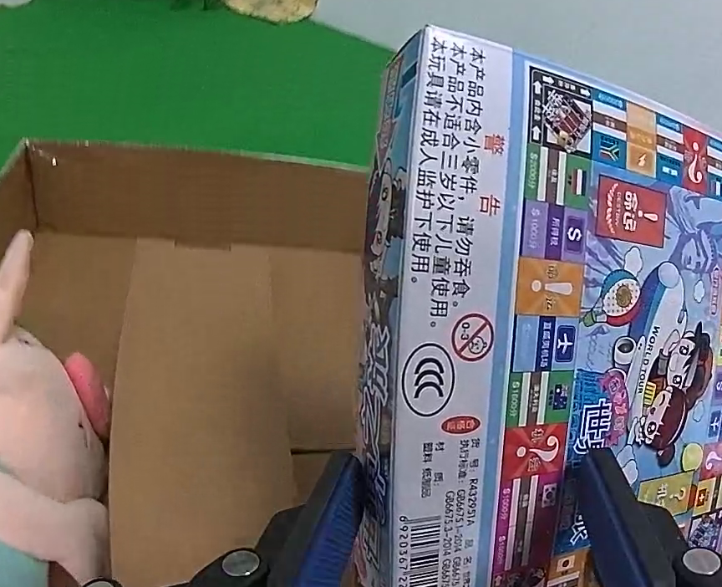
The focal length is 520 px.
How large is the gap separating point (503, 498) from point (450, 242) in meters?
0.06

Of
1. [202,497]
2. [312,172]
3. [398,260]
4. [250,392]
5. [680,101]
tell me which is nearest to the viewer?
[398,260]

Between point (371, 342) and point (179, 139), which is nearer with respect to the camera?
point (371, 342)

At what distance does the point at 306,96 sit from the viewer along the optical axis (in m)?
0.65

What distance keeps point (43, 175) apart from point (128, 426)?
0.20 m

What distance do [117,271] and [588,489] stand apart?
0.33m

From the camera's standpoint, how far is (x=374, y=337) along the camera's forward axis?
0.11m

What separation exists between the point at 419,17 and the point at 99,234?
0.72m

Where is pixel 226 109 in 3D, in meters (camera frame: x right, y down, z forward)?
(-0.165, -0.215, 0.571)

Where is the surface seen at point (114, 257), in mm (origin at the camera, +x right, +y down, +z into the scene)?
(-178, -27, 342)

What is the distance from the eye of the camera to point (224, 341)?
0.24 metres

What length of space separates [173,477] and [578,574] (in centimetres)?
15.4

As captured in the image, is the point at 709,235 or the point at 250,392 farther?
the point at 250,392

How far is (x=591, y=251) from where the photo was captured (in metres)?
0.11

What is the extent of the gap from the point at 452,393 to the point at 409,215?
3.6 centimetres

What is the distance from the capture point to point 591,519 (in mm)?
92

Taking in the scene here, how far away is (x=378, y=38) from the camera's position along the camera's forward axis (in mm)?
881

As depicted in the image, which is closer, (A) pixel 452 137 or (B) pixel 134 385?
(A) pixel 452 137

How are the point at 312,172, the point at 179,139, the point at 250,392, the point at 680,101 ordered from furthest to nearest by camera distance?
the point at 680,101 → the point at 179,139 → the point at 312,172 → the point at 250,392

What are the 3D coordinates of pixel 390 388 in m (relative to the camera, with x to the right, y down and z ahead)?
(0.006, 0.018, 0.098)

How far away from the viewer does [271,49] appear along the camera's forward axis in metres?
0.74

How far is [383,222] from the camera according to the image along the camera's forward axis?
10.7 cm

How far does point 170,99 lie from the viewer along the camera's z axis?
558mm
